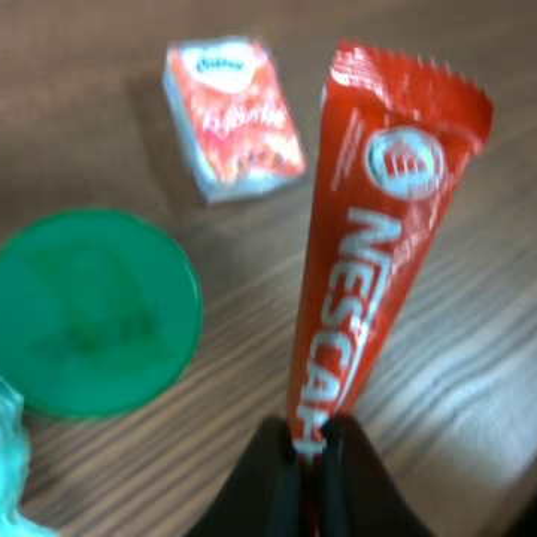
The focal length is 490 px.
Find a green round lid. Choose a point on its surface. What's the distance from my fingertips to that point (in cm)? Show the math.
Where the fingertips would meet: pixel (306, 440), depth ≈ 9.5 cm
Green round lid: pixel (90, 312), depth ≈ 15.0 cm
Ahead = object depth - fingertip depth = 15.0 - 9.5 = 5.5 cm
Right of the fingertips ≈ -6.8 cm
Down from the fingertips ≈ -2.0 cm
Straight-line distance = sqrt(ahead^2 + right^2 + down^2) = sqrt(5.5^2 + (-6.8)^2 + (-2.0)^2) = 9.0 cm
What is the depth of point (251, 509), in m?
0.060
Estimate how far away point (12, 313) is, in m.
0.140
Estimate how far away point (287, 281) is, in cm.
27.2
